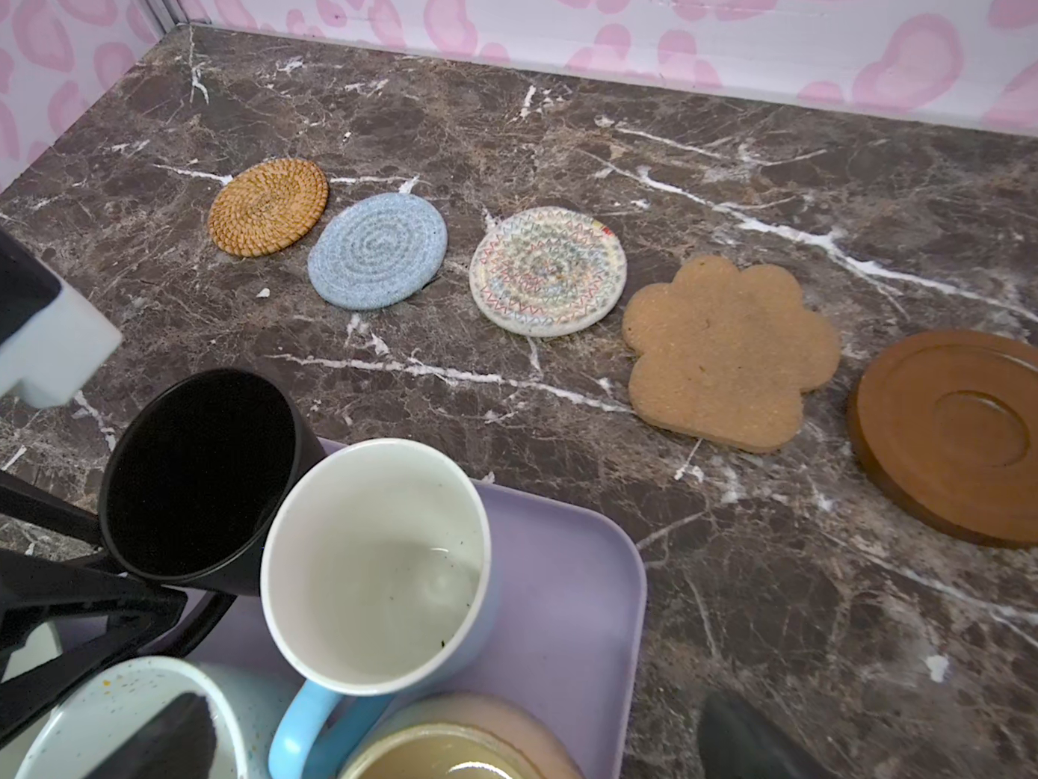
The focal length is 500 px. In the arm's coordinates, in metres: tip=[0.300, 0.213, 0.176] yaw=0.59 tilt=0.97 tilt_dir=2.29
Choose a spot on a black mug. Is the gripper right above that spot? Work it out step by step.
Black mug: at (214, 452)
Where the gripper would land: (493, 718)
Gap right in the image: about -0.135 m
Gap up in the image: about 0.111 m
Image right, in the arm's axes = (cos(yaw), sin(yaw)) = (cos(0.59), sin(0.59)) = (0.831, 0.556)
Image up, in the arm's axes = (-sin(yaw), cos(yaw)) = (-0.556, 0.831)
Move = gap right * image right + gap up * image up = -0.135 * (0.831, 0.556) + 0.111 * (-0.556, 0.831) = (-0.174, 0.017) m
Goal = tip + move = (0.300, 0.213) + (-0.174, 0.017) = (0.126, 0.230) m
Distance to move = sqrt((-0.174)^2 + 0.017^2) = 0.175 m
Lined up (within 0.02 m)? 0.175 >= 0.02, so no
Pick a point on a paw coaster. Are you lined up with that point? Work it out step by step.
Paw coaster: at (728, 340)
Where the gripper would land: (493, 718)
Gap right in the image: about 0.139 m
Gap up in the image: about 0.182 m
Image right, in the arm's axes = (cos(yaw), sin(yaw)) = (cos(0.59), sin(0.59)) = (0.831, 0.556)
Image up, in the arm's axes = (-sin(yaw), cos(yaw)) = (-0.556, 0.831)
Move = gap right * image right + gap up * image up = 0.139 * (0.831, 0.556) + 0.182 * (-0.556, 0.831) = (0.014, 0.229) m
Goal = tip + move = (0.300, 0.213) + (0.014, 0.229) = (0.314, 0.442) m
Distance to move = sqrt(0.014^2 + 0.229^2) = 0.229 m
Lined up (within 0.02 m)? 0.229 >= 0.02, so no
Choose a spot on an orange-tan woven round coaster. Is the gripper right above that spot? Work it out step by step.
Orange-tan woven round coaster: at (270, 205)
Where the gripper would land: (493, 718)
Gap right in the image: about -0.179 m
Gap up in the image: about 0.360 m
Image right, in the arm's axes = (cos(yaw), sin(yaw)) = (cos(0.59), sin(0.59)) = (0.831, 0.556)
Image up, in the arm's axes = (-sin(yaw), cos(yaw)) = (-0.556, 0.831)
Move = gap right * image right + gap up * image up = -0.179 * (0.831, 0.556) + 0.360 * (-0.556, 0.831) = (-0.349, 0.200) m
Goal = tip + move = (0.300, 0.213) + (-0.349, 0.200) = (-0.049, 0.413) m
Distance to move = sqrt((-0.349)^2 + 0.200^2) = 0.402 m
Lined up (within 0.02 m)? 0.402 >= 0.02, so no
